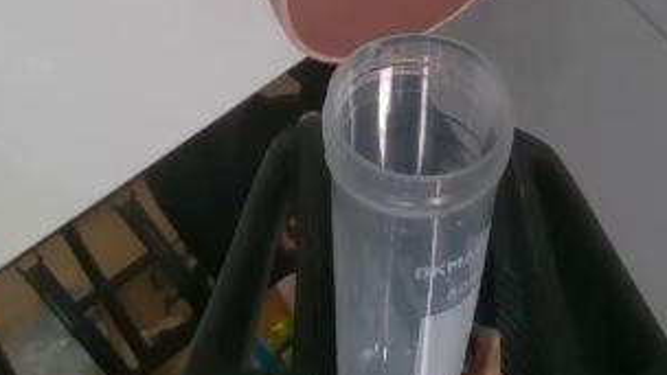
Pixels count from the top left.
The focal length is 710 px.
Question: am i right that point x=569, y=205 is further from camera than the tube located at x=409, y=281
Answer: no

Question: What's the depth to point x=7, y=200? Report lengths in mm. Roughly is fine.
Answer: 364 millimeters

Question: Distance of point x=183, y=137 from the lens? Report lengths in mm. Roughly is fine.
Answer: 422 millimeters

